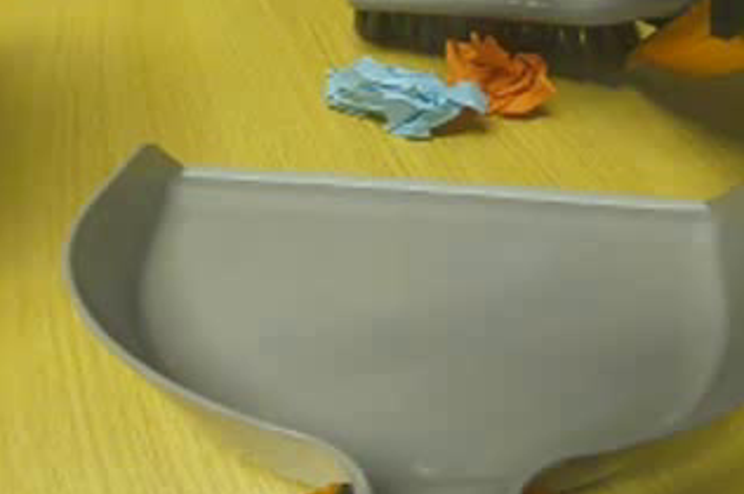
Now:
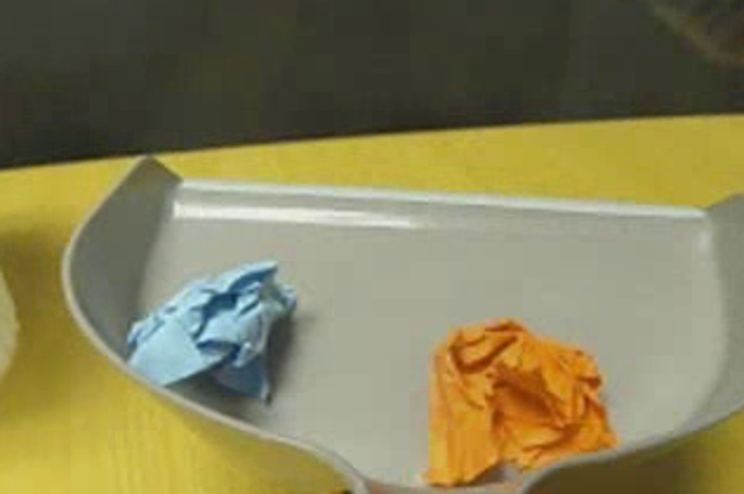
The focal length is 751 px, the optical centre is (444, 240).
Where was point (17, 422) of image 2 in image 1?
out of view
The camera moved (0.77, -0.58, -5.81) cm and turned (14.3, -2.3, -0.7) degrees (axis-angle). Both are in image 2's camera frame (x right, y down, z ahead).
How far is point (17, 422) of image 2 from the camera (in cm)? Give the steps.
Same point in image 1: out of view, so can't triangulate
Estimated depth ≈ 27.6 cm
